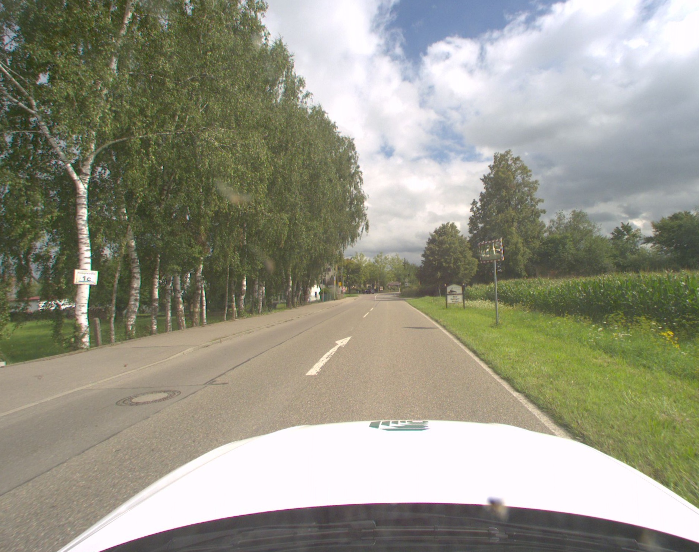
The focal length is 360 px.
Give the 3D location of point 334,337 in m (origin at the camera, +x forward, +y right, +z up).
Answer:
(11.00, -0.37, -1.85)

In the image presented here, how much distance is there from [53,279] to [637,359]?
52.0 ft

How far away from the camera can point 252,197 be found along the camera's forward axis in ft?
40.4

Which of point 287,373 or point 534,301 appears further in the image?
point 534,301

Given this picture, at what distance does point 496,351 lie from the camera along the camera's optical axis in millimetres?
7271

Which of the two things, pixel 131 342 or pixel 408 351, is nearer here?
pixel 408 351

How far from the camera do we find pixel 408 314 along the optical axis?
763 inches

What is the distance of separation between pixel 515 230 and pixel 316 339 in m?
46.6

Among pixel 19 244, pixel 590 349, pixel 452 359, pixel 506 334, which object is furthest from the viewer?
pixel 19 244

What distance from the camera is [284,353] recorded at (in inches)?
336

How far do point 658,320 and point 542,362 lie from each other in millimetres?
6021

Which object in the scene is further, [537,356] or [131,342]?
[131,342]

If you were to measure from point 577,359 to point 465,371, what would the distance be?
7.65 ft

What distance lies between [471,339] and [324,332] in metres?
5.27

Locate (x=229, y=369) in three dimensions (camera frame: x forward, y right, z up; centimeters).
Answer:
(704, -218, -173)

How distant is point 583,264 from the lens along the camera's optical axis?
50932 mm

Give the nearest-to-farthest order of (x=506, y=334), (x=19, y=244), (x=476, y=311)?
(x=506, y=334) → (x=19, y=244) → (x=476, y=311)

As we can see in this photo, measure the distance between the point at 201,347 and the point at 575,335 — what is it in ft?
33.4

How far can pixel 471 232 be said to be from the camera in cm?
5962

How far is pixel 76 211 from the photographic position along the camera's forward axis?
11.2 metres

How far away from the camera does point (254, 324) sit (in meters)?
16.0

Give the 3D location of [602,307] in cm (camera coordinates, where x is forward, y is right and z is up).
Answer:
(1344, 1026, -126)

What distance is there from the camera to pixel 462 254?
157 feet
